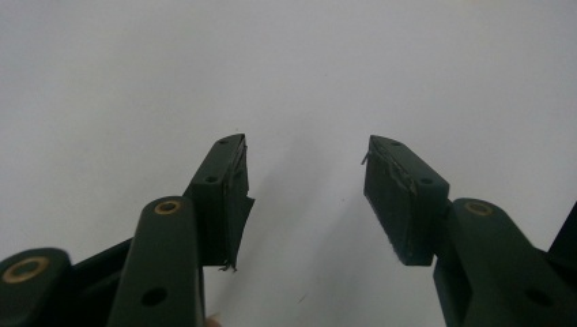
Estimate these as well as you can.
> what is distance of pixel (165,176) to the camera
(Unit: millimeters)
145
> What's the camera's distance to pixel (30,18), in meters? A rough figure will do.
0.15
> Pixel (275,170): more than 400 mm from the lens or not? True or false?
false
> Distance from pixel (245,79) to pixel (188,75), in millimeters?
30
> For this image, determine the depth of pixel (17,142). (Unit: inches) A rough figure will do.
6
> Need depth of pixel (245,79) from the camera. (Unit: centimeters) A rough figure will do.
15
